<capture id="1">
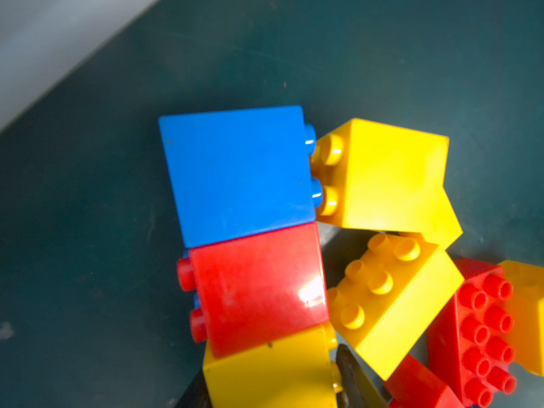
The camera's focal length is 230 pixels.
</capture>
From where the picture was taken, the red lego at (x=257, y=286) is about 6.8 centimetres away.
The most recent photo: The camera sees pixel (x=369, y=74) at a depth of 10.5 centimetres.
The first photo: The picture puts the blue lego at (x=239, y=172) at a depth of 6.5 centimetres.
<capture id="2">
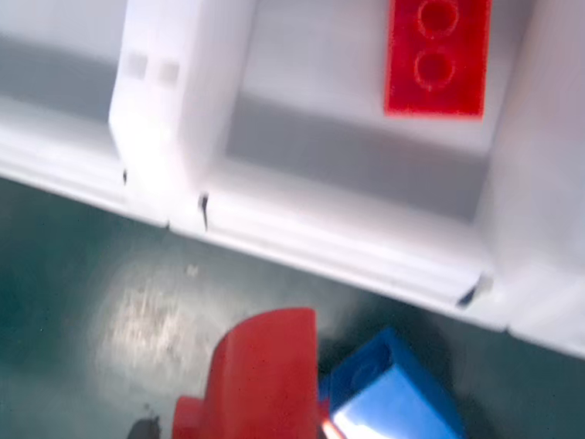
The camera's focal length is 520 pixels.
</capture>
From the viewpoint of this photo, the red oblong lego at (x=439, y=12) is 18.0 centimetres away.
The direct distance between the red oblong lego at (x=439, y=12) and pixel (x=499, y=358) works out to 13.1 centimetres.
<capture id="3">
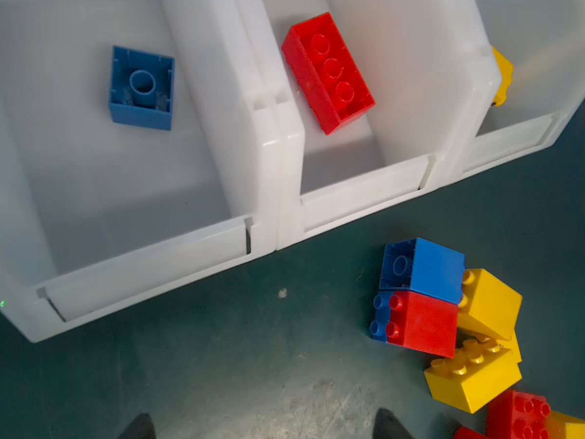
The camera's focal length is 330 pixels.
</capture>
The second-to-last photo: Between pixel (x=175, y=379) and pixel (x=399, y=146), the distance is 14.0 centimetres.
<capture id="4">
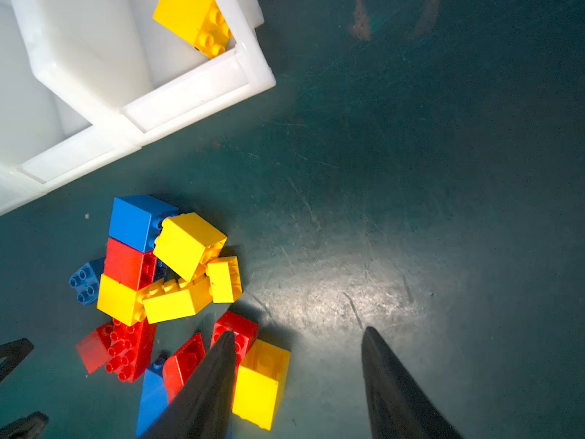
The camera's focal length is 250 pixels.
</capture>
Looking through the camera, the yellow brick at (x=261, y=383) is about 18.9 centimetres away.
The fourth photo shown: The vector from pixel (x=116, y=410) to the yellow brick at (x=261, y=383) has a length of 20.7 centimetres.
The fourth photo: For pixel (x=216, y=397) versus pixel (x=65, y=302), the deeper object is pixel (x=65, y=302).
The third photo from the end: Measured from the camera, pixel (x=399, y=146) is 21.2 centimetres away.
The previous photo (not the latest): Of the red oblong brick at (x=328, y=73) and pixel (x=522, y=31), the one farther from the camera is pixel (x=522, y=31).
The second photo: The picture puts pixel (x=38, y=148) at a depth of 18.2 centimetres.
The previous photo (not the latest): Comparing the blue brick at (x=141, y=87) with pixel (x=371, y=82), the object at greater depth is pixel (x=371, y=82).
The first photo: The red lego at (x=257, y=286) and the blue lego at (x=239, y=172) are 3.1 centimetres apart.
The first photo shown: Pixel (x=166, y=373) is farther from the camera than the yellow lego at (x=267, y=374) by 2.5 centimetres.
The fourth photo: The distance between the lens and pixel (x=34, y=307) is 29.4 centimetres.
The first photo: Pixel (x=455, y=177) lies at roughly 12.0 centimetres from the camera.
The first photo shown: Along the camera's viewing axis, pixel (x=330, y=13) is 10.0 centimetres out.
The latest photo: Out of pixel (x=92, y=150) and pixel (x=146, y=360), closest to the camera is pixel (x=92, y=150).
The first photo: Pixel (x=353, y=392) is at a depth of 6.5 centimetres.
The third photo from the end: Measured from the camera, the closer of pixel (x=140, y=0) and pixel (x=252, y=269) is pixel (x=140, y=0).
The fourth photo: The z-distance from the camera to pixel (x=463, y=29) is 15.0 centimetres.
